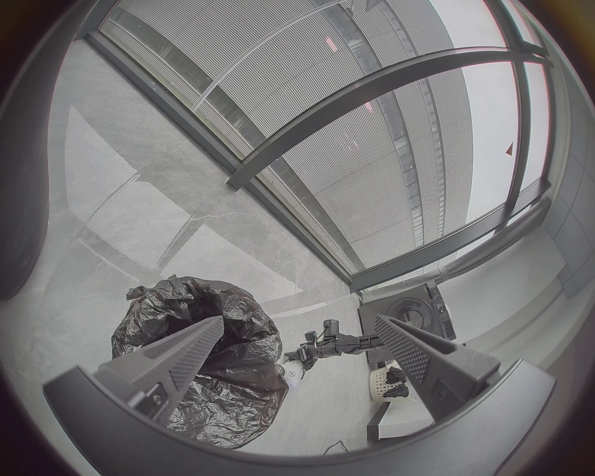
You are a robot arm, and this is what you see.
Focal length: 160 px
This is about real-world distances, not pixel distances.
pixel x=388, y=161 / pixel x=162, y=179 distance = 99.3 centimeters
pixel x=388, y=161 depth from viewpoint = 72.7 centimeters
pixel x=414, y=247 z distance from camera = 131.0 centimeters
dist pixel x=414, y=247 to pixel x=424, y=297 = 47.5 centimeters
